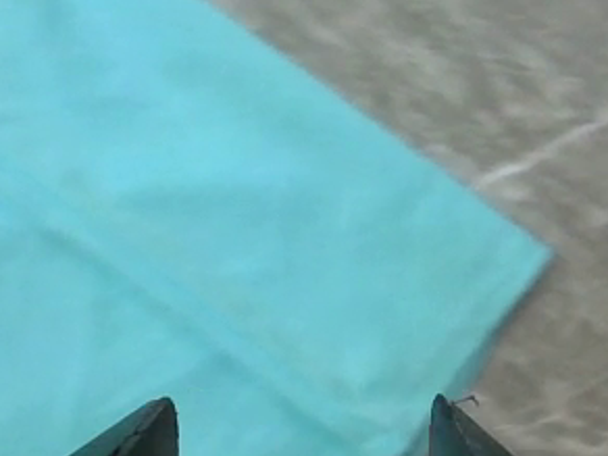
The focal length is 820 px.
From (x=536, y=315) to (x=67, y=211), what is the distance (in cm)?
18.9

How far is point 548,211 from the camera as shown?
1.103ft

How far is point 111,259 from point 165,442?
0.19m

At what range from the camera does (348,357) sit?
1.041ft

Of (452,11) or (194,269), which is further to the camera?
(452,11)

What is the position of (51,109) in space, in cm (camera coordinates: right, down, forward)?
(-9.5, -4.4, 31.8)

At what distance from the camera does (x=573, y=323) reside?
1.085ft

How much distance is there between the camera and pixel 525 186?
336mm

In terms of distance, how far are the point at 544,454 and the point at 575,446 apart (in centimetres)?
1.4

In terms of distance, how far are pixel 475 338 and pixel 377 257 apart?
0.05m

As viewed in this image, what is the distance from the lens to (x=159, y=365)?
31.0 centimetres

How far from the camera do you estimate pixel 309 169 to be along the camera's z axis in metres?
0.33

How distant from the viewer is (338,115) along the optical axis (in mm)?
330

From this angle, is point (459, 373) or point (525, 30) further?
point (525, 30)

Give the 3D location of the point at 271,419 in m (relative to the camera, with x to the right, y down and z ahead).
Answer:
(-0.012, 0.074, 0.312)

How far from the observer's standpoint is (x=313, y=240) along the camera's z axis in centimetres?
32.2

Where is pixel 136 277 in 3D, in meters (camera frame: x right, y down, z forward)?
(-0.063, 0.019, 0.313)

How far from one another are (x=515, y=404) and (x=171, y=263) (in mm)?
148

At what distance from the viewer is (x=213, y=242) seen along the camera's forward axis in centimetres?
31.8

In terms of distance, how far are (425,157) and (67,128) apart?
0.14 meters
